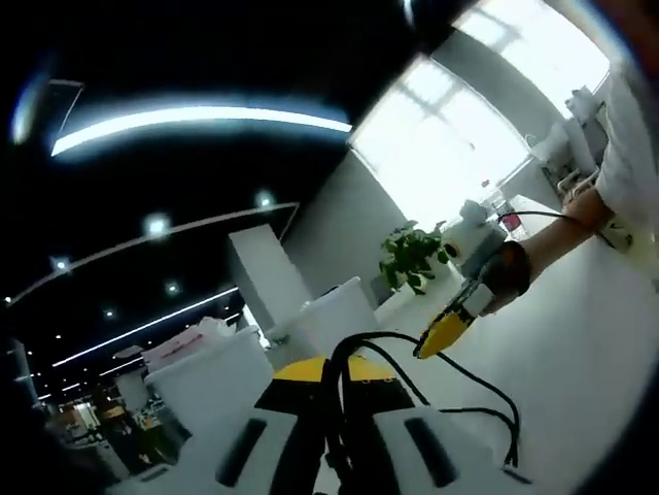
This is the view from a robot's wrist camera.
Between the point at x=416, y=90 and the point at x=270, y=267, the one lying at greater depth is the point at x=270, y=267.
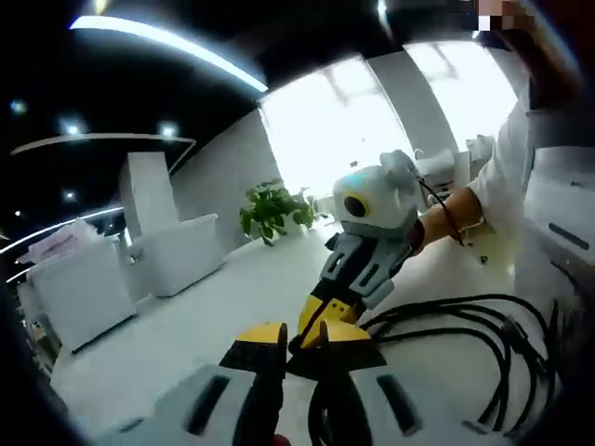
Between the point at x=191, y=201 and the point at x=249, y=135, the one lying at greater depth is the point at x=191, y=201.
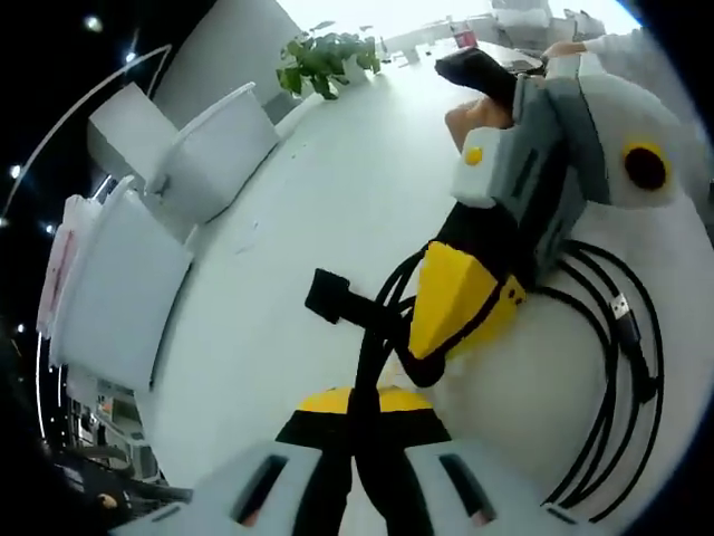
Between the point at x=309, y=122 and the point at x=493, y=310, the one lying at greater depth is the point at x=309, y=122.
